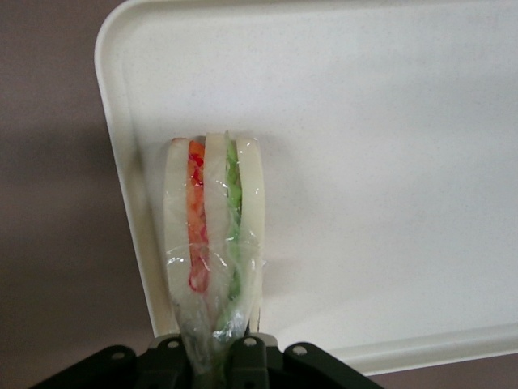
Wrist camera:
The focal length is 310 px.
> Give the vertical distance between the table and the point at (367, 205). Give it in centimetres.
approx. 0.0 cm
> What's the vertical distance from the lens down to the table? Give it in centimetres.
approx. 19.9 cm
